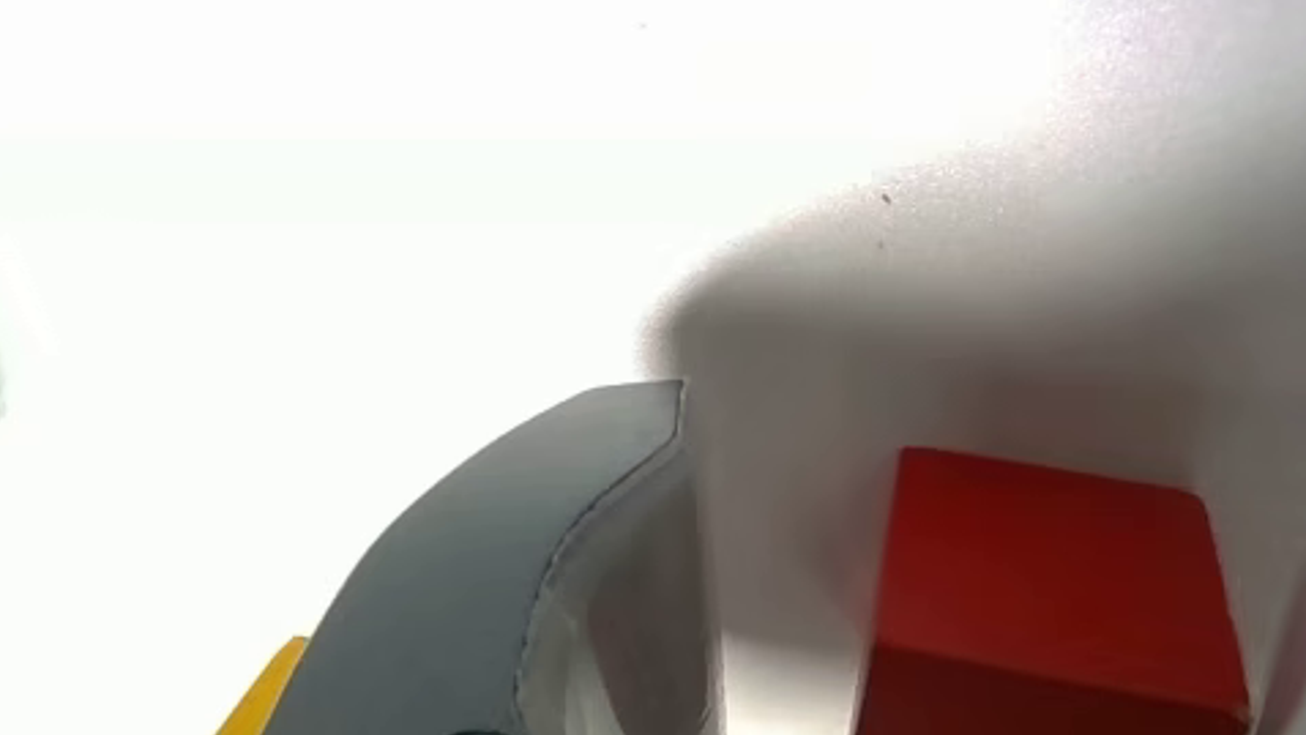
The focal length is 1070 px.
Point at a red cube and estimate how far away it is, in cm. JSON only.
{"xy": [1053, 687], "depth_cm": 11.2}
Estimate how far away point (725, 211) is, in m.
0.13
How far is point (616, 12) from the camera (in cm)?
12.2
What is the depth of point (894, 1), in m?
0.11
